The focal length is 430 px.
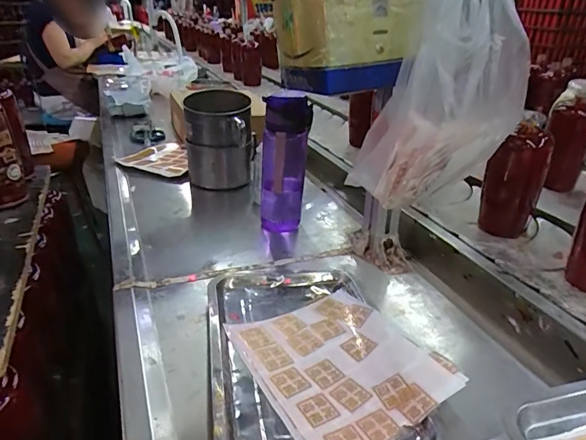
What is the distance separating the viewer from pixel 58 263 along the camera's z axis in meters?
0.735

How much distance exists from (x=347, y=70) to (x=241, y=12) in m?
2.432

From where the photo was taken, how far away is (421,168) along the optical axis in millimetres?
481

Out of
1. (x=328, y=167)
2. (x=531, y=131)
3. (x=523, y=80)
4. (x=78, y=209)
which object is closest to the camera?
(x=523, y=80)

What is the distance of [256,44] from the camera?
1.558 meters

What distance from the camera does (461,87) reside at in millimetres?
442

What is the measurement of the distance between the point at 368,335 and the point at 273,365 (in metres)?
0.118

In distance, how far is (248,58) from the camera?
156.6cm

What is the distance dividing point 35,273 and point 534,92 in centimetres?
133.9

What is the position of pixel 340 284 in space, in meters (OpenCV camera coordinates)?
(0.065, 0.088, 0.598)

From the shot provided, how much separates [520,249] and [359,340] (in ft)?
1.056

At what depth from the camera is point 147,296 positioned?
559 mm

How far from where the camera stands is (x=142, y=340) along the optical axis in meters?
0.480

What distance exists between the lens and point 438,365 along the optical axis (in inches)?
17.52

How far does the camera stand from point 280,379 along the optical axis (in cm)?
44.8

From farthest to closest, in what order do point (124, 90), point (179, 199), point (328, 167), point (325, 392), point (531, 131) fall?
point (124, 90)
point (328, 167)
point (179, 199)
point (531, 131)
point (325, 392)

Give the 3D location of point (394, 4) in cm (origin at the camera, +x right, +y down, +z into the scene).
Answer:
(11.0, -23.3, 47.0)

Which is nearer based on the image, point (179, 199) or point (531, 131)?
point (531, 131)

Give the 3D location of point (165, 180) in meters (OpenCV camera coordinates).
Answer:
(-0.267, -0.082, 0.909)

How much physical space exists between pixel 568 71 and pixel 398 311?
113.1cm

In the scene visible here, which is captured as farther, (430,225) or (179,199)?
(179,199)

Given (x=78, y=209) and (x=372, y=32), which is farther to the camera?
(x=78, y=209)

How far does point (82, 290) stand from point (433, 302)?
0.612 meters
